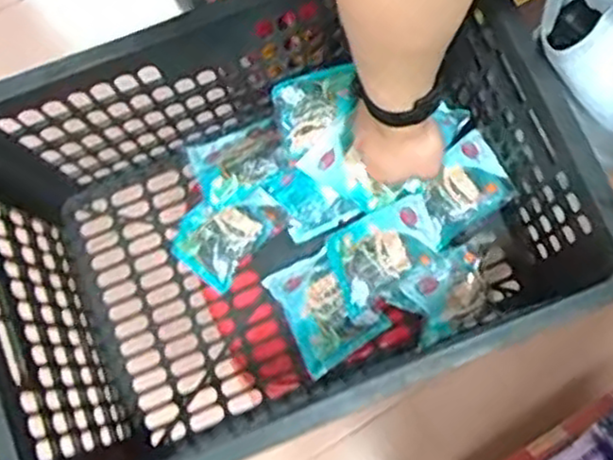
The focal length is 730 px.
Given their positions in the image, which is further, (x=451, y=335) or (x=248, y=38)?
(x=451, y=335)

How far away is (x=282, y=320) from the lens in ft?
2.610

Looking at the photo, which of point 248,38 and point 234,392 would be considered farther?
point 234,392

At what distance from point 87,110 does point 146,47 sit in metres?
0.103

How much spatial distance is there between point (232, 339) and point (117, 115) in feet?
0.866

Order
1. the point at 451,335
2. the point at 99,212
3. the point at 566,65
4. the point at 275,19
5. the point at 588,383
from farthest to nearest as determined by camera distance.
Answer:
the point at 588,383, the point at 99,212, the point at 451,335, the point at 275,19, the point at 566,65

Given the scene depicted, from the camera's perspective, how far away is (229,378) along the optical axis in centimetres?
78.0

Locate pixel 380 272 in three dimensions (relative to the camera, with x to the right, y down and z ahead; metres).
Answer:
(0.074, 0.042, 0.727)

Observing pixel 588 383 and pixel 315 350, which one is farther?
pixel 588 383

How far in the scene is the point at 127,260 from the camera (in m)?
0.813

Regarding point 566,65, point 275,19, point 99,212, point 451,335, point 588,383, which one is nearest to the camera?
point 566,65

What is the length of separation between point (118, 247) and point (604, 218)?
0.515 meters

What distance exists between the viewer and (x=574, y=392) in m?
1.161

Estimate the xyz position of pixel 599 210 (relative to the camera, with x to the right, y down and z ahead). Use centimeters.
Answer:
(22.0, -1.5, 53.7)

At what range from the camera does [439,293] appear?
722mm

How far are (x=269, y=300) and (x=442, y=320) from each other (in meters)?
0.196

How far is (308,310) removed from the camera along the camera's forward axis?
75.1cm

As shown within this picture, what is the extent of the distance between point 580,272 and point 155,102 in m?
0.418

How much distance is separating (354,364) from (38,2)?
43.83 inches

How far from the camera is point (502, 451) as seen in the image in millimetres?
1153

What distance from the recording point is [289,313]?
76.4cm

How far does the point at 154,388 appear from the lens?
30.93 inches

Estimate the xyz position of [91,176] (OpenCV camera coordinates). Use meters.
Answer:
(-0.237, -0.060, 0.818)
